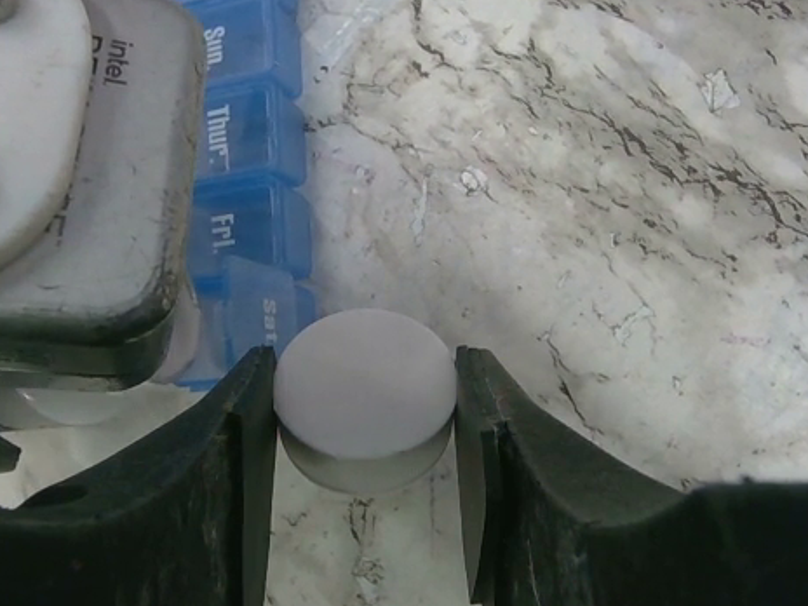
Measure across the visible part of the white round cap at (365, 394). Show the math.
Actual size: about 3.7 cm
Edges: (365, 310), (365, 491)
Size in the image = 491 - 310 = 181 px
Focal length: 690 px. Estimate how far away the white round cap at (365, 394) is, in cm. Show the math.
Distance = focal length * actual size / size in the image = 690 * 3.7 / 181 = 14.1 cm
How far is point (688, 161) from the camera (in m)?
0.18
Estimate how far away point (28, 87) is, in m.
0.06
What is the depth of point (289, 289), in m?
0.18
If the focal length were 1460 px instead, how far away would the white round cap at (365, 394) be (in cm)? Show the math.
Distance = focal length * actual size / size in the image = 1460 * 3.7 / 181 = 29.8 cm
